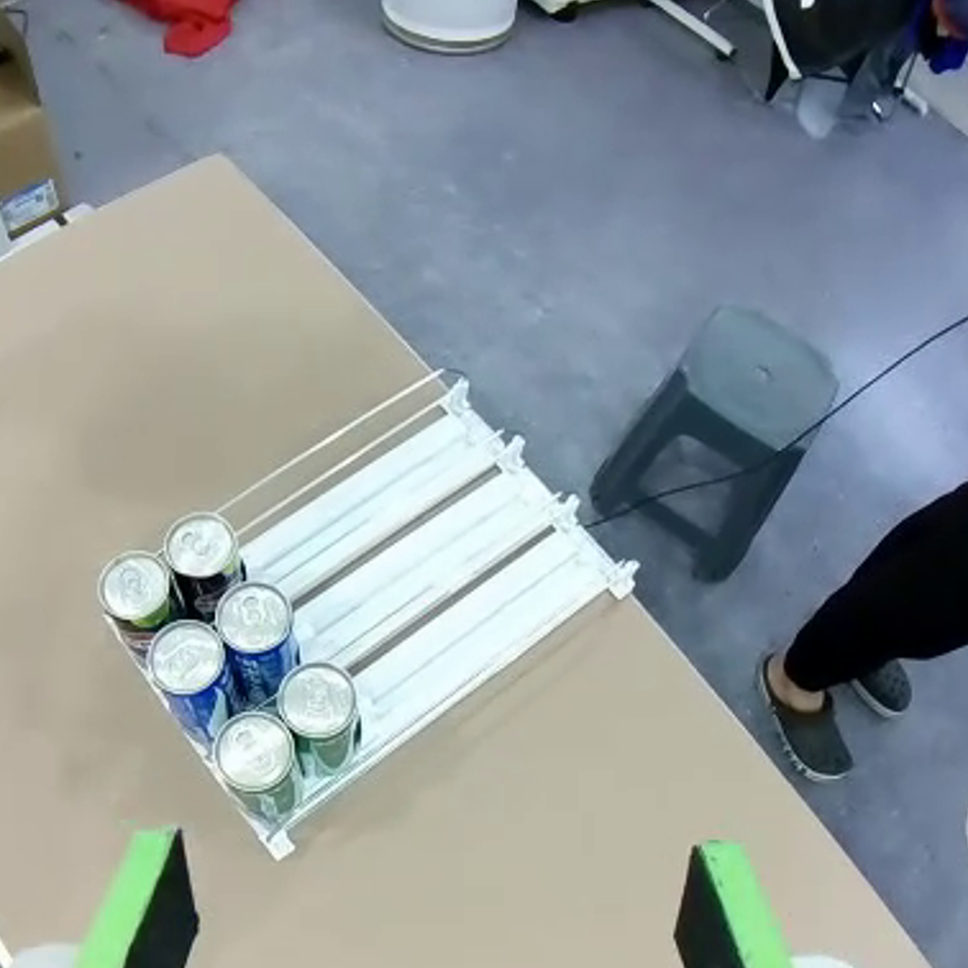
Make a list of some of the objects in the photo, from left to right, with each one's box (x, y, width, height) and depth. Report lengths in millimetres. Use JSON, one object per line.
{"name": "soda can", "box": [97, 551, 82, 110], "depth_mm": 625}
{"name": "soda can", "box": [149, 620, 89, 130], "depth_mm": 590}
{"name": "soda can", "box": [164, 512, 82, 110], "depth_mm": 638}
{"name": "soda can", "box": [213, 712, 87, 113], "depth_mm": 572}
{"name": "soda can", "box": [215, 581, 85, 126], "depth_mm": 605}
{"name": "white slatted rack", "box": [223, 374, 415, 484], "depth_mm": 780}
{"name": "soda can", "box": [279, 663, 82, 113], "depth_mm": 588}
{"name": "gray plastic stool", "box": [589, 307, 248, 274], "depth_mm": 1472}
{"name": "black shoe", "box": [758, 656, 95, 125], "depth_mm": 1639}
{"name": "black shoe", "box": [850, 661, 62, 59], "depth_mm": 1705}

